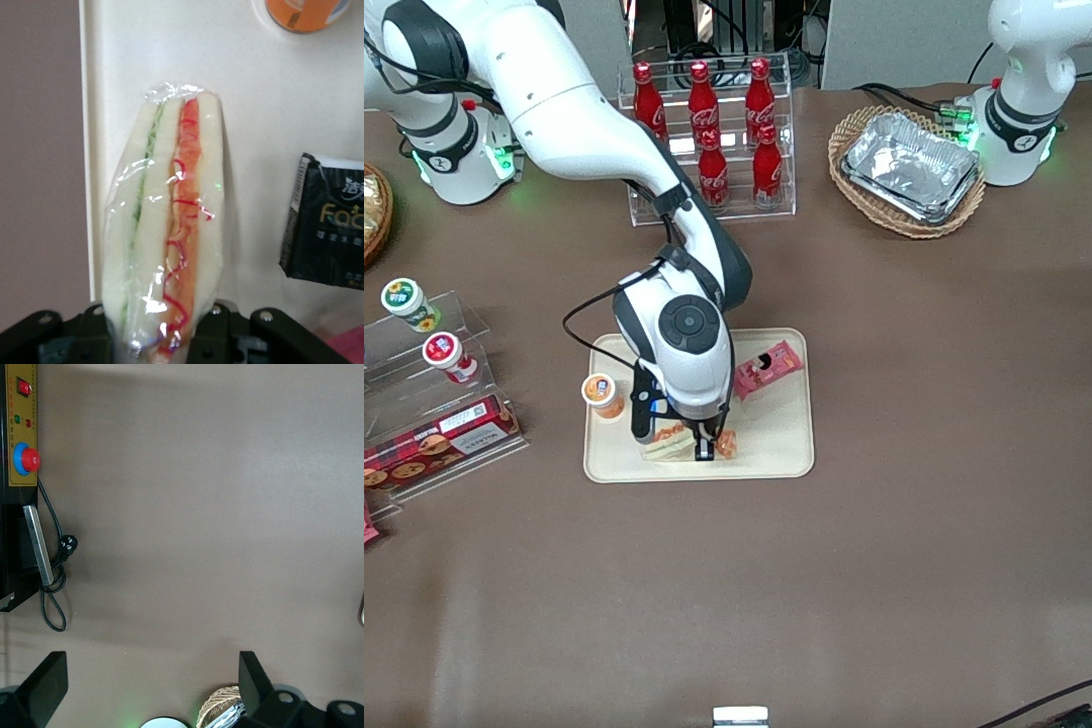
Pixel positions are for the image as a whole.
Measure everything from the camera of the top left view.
The straight-line distance between the gripper tips and the small black packet at <342, 222> is 10.0 cm.
